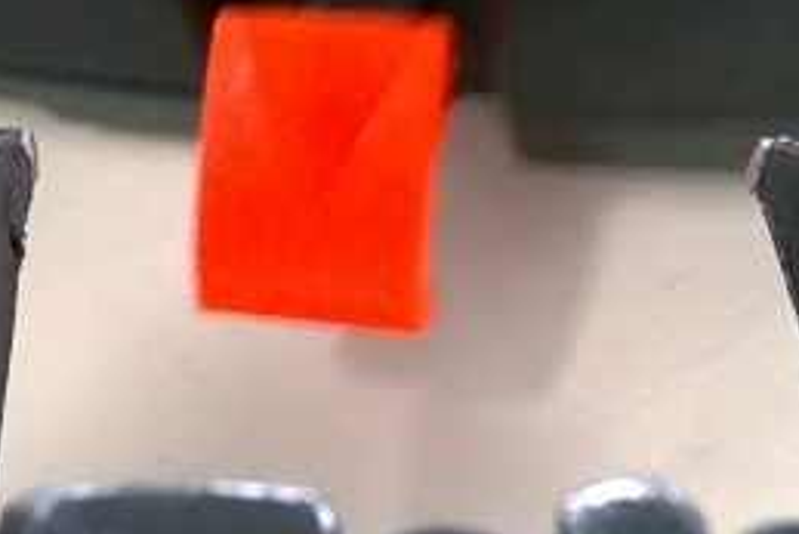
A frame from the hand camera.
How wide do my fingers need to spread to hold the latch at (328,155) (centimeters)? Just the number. 2.8
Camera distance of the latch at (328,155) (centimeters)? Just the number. 13.9
